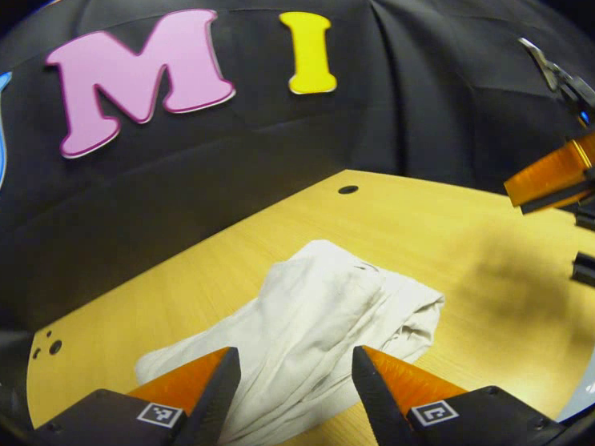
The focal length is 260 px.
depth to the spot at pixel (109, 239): 0.394m
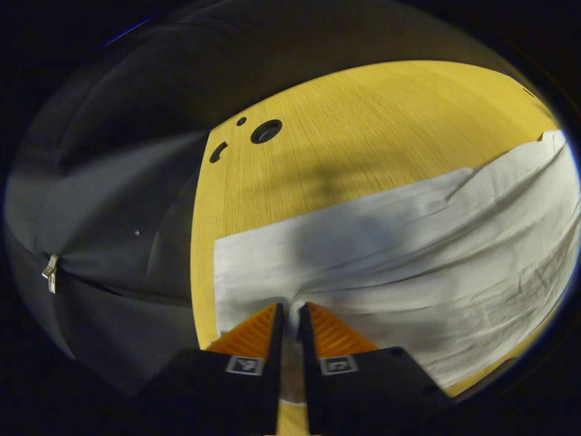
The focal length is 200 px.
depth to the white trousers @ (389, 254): 0.119m
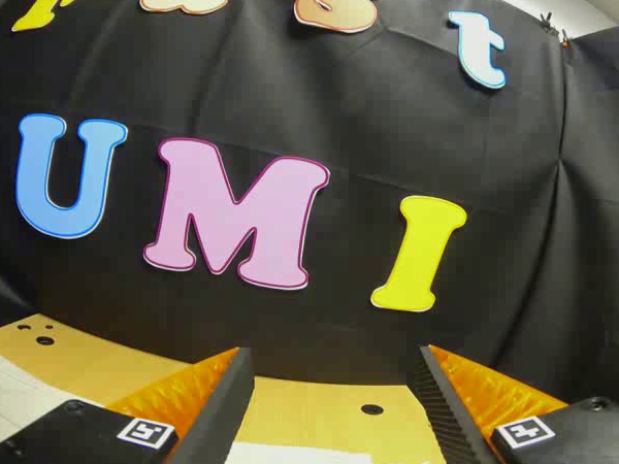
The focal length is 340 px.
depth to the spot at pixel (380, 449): 0.529m
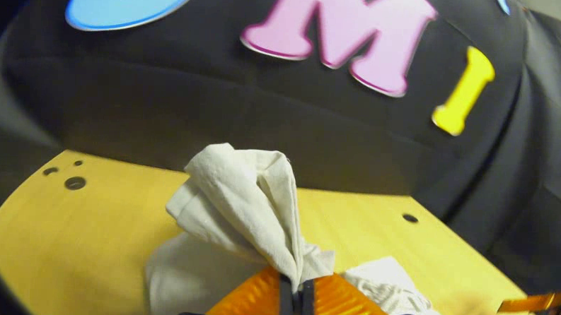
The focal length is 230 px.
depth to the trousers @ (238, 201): 0.126m
